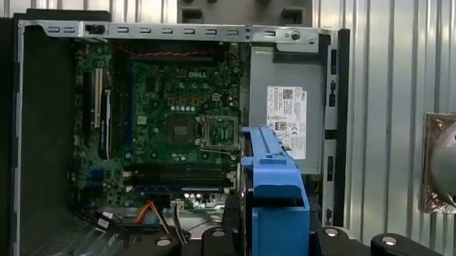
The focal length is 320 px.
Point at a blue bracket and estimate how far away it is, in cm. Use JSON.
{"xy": [280, 205], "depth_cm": 12.4}
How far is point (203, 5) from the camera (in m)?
0.489
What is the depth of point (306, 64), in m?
0.343
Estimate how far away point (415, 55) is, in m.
0.512
